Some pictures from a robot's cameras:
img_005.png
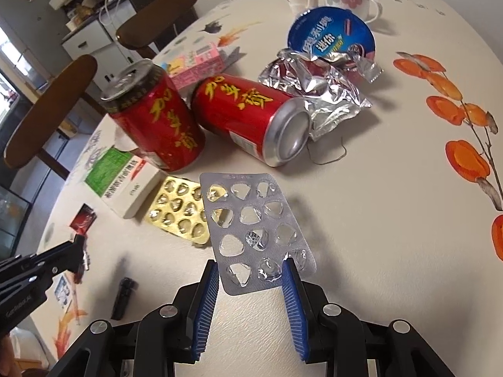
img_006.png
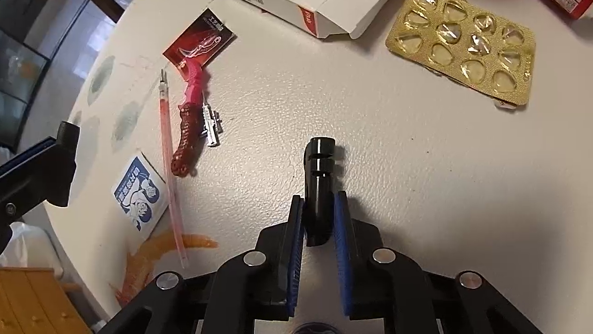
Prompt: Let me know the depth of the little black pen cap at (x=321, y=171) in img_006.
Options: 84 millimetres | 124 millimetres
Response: 124 millimetres

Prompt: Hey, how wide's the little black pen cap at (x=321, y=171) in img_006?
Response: 13 millimetres

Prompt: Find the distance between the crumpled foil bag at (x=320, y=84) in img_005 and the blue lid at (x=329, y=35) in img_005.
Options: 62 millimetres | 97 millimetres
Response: 62 millimetres

